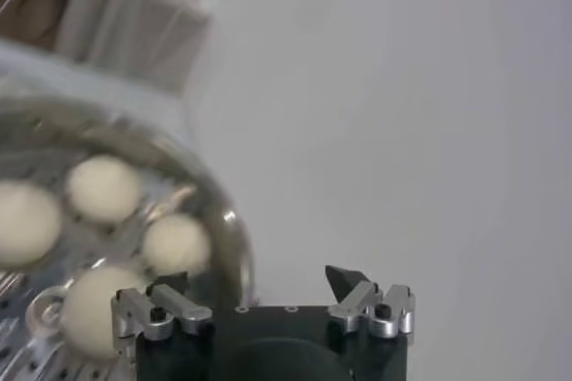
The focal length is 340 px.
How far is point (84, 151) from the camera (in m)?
0.39
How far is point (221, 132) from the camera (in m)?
0.75
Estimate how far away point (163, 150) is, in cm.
40.4
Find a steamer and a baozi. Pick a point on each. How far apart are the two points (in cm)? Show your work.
Steamer: at (232, 248), depth ~ 37.3 cm
Baozi: at (7, 224), depth ~ 27.4 cm
Difference across the image ~ 18.2 cm
Depth difference = 37.3 - 27.4 = 9.9 cm
Distance = sqrt(difference across the image**2 + depth difference**2) = sqrt(18.2**2 + 9.9**2) = 20.7 cm
